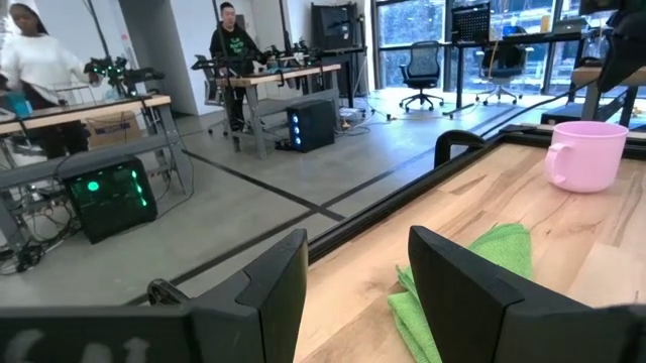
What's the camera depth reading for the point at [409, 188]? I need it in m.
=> 0.53 meters
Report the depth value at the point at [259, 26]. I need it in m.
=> 4.74 meters
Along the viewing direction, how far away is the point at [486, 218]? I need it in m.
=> 0.46 meters
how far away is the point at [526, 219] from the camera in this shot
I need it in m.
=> 0.44 meters
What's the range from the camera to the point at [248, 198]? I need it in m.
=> 2.59 meters
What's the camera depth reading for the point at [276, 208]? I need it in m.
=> 2.38 meters
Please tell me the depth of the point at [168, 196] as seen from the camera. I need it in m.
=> 2.81 meters
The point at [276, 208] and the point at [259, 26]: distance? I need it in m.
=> 3.47 meters
